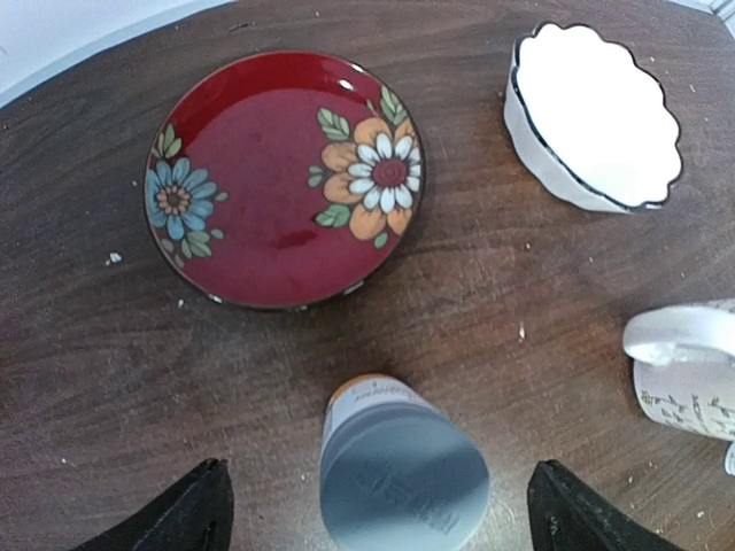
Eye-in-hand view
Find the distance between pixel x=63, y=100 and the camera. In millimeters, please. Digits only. 204
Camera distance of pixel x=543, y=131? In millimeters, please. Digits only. 217
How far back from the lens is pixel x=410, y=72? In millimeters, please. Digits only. 232
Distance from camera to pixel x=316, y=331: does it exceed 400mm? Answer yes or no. No
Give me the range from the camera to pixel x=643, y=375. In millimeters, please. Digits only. 209
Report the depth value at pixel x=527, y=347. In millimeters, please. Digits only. 220
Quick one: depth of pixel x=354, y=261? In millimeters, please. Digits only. 200
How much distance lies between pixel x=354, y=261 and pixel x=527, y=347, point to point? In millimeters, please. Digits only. 116
